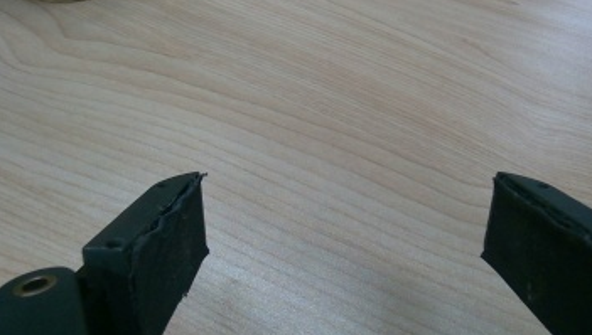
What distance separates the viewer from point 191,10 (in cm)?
21.1

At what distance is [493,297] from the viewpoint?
12.8cm

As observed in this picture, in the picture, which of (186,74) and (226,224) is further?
(186,74)

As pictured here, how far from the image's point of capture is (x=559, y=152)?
0.544ft

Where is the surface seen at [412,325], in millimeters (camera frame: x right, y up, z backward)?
(40, -54, -122)

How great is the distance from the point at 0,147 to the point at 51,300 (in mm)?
131

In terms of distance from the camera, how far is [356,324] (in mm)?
122

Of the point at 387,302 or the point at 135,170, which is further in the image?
the point at 135,170

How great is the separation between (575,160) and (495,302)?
0.086 metres

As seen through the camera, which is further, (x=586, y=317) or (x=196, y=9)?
(x=196, y=9)

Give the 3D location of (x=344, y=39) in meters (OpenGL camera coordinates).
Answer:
(0.027, 0.071, -0.203)

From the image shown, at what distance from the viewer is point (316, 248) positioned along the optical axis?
0.136 meters

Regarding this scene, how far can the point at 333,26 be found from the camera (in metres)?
0.209

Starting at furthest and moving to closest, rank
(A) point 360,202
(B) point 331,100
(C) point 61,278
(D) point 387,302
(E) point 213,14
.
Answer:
1. (E) point 213,14
2. (B) point 331,100
3. (A) point 360,202
4. (D) point 387,302
5. (C) point 61,278

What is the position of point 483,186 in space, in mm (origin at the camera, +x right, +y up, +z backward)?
(81, -8, -154)

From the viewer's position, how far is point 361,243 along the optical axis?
0.138 metres

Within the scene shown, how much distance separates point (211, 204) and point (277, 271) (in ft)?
0.123

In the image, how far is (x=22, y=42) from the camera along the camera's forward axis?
190mm

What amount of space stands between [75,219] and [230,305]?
2.66 inches

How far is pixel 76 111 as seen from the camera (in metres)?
0.168

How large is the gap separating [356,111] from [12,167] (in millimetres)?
146

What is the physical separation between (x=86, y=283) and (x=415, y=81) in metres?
0.170

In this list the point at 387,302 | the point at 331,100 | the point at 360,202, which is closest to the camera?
the point at 387,302
